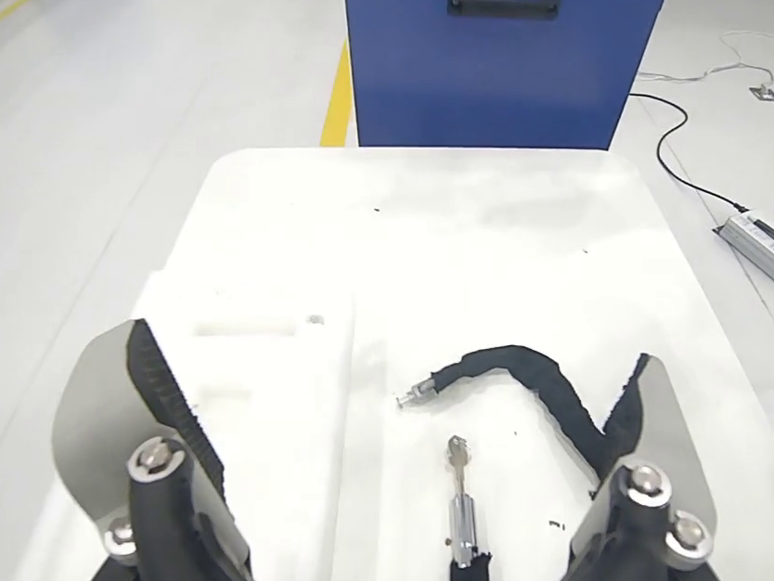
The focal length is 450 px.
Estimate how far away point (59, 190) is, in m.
1.542
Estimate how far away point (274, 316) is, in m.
0.425
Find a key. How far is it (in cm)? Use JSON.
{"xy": [457, 459], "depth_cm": 36.1}
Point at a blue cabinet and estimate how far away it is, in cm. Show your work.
Position in the image: (488, 25)
Edges: (345, 12), (656, 16)
Apparent span = √((656 − 345)² + (16 − 12)²) = 311 px
Real span ≈ 40.2 cm
Depth = focal length × real span ÷ apparent span = 450 × 40.2 ÷ 311 = 58.2 cm
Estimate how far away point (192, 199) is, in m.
1.504
